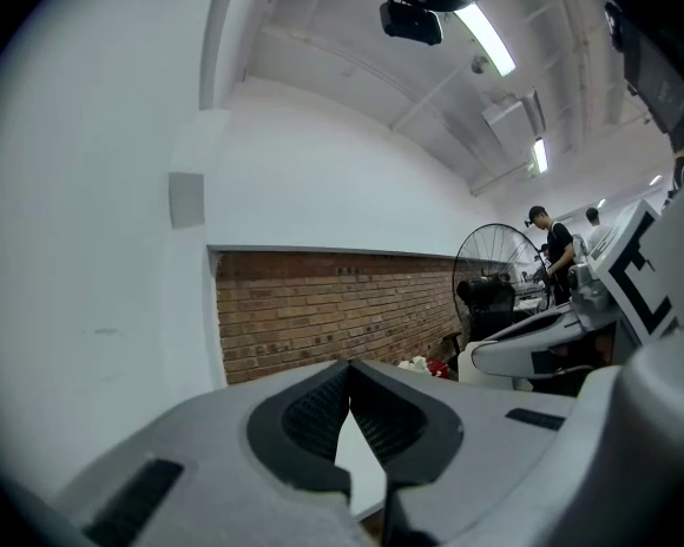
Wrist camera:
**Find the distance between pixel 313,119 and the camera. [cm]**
Estimated at 126.6 cm.

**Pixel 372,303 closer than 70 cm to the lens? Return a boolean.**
false

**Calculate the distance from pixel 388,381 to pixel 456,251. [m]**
approx 2.271 m

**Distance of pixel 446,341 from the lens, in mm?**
1583 mm.

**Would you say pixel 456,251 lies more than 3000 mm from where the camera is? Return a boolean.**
false

